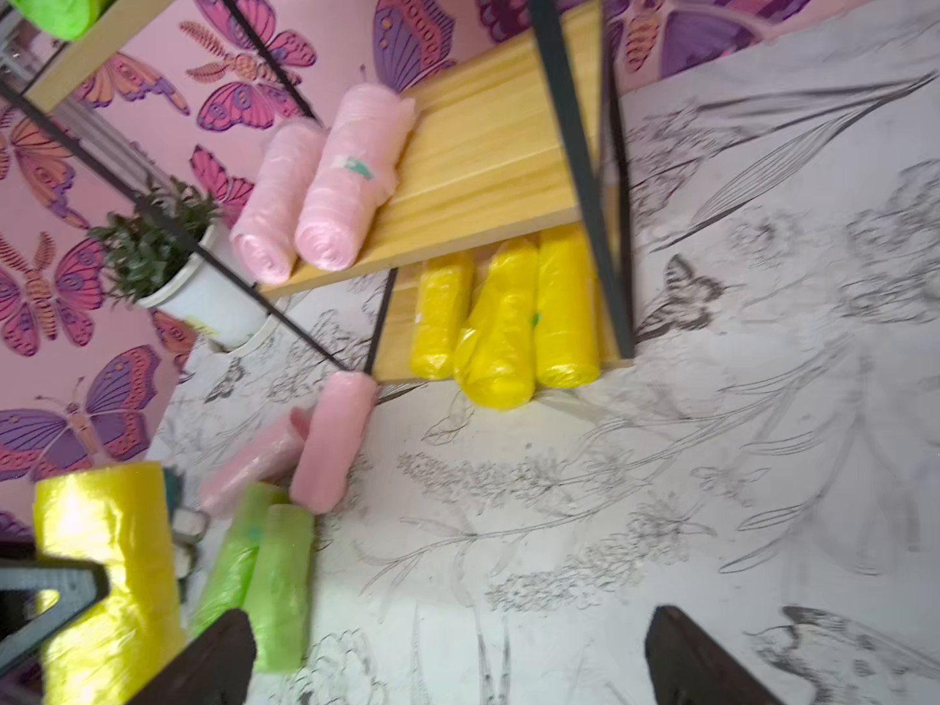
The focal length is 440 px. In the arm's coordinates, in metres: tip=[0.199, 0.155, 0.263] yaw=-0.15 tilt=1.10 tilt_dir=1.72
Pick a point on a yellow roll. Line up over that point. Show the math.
Yellow roll: pixel (100, 512)
Spot straight below the gripper: (644, 665)
Offset right in the picture ≈ -0.189 m
Offset up in the picture ≈ 0.051 m
Picture right, in the arm's axes = (cos(yaw), sin(yaw)) = (cos(-0.15), sin(-0.15)) = (0.989, -0.149)
Picture up, in the arm's axes = (-sin(yaw), cos(yaw)) = (0.149, 0.989)
Move = offset right × picture right + offset up × picture up = -0.189 × (0.989, -0.149) + 0.051 × (0.149, 0.989) = (-0.179, 0.079) m
Target = tip + move = (0.199, 0.155) + (-0.179, 0.079) = (0.020, 0.234) m
Distance to move = √((-0.179)² + 0.079²) = 0.196 m
Lined up before moving (within 0.02 m)? 0.196 ≥ 0.02, so no
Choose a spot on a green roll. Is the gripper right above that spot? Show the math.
Green roll: pixel (226, 589)
Spot straight below the gripper: (644, 665)
Offset right in the picture ≈ -0.360 m
Offset up in the picture ≈ 0.058 m
Picture right, in the arm's axes = (cos(yaw), sin(yaw)) = (cos(-0.15), sin(-0.15)) = (0.989, -0.149)
Picture up, in the arm's axes = (-sin(yaw), cos(yaw)) = (0.149, 0.989)
Move = offset right × picture right + offset up × picture up = -0.360 × (0.989, -0.149) + 0.058 × (0.149, 0.989) = (-0.347, 0.111) m
Target = tip + move = (0.199, 0.155) + (-0.347, 0.111) = (-0.148, 0.266) m
Distance to move = √((-0.347)² + 0.111²) = 0.364 m
Lined up (within 0.02 m)? 0.364 ≥ 0.02, so no
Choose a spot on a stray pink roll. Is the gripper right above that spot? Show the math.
Stray pink roll: pixel (265, 226)
Spot straight below the gripper: (644, 665)
Offset right in the picture ≈ -0.179 m
Offset up in the picture ≈ 0.260 m
Picture right, in the arm's axes = (cos(yaw), sin(yaw)) = (cos(-0.15), sin(-0.15)) = (0.989, -0.149)
Picture up, in the arm's axes = (-sin(yaw), cos(yaw)) = (0.149, 0.989)
Move = offset right × picture right + offset up × picture up = -0.179 × (0.989, -0.149) + 0.260 × (0.149, 0.989) = (-0.138, 0.284) m
Target = tip + move = (0.199, 0.155) + (-0.138, 0.284) = (0.061, 0.439) m
Distance to move = √((-0.138)² + 0.284²) = 0.316 m
Lined up (within 0.02 m)? 0.316 ≥ 0.02, so no
